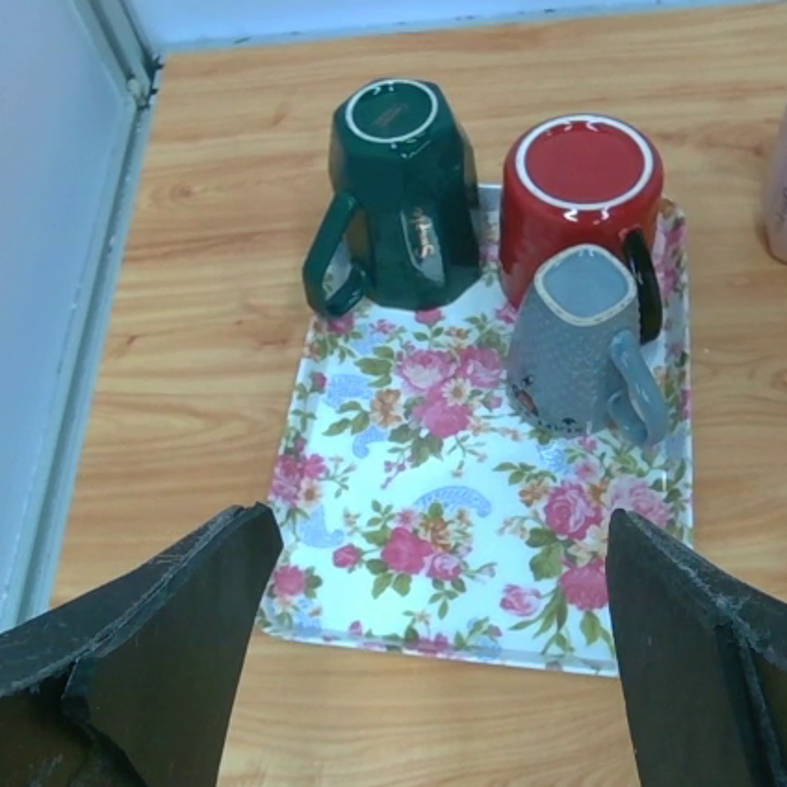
### To find the red mug @ (583,167) in a copy of this photo flipped top-to-bottom, should you look on the right or left?
Right.

### If every pixel's x is replaced by image width minus x, does the red mug @ (583,167) then sit to the right or left of the dark green mug @ (403,171)?
Left.

